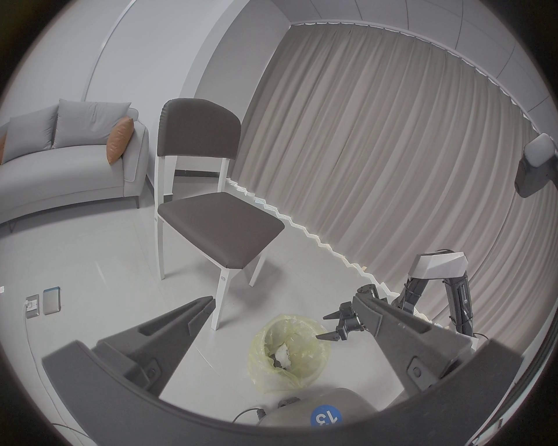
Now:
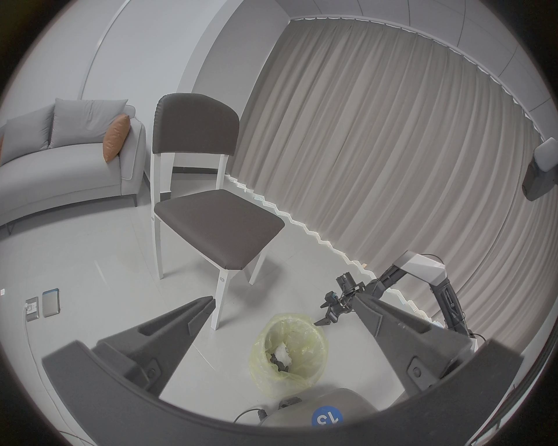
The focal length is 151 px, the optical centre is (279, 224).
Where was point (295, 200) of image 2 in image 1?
[295, 204]
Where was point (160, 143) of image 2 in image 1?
[165, 146]
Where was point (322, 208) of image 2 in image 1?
[322, 212]
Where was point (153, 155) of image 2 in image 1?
[157, 157]
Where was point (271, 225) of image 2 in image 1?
[272, 226]
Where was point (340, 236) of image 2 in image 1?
[340, 239]
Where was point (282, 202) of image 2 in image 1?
[283, 206]
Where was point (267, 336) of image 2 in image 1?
[267, 336]
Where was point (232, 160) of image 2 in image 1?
[232, 164]
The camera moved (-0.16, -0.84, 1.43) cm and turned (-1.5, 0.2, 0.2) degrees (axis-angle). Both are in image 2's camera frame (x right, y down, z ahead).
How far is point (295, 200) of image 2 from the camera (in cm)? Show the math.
Match in image 1: (295, 204)
Lens distortion: small
With the camera's turn undone = (295, 204) rotated by (1.5, -0.2, -0.2) degrees = (294, 200)
Parallax in x = 294 − 295 = -1 px, too small to triangulate
Depth ≈ 179.2 cm
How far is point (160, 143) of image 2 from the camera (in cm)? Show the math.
Match in image 1: (165, 146)
Lens distortion: too large to triangulate
Depth ≈ 33.0 cm
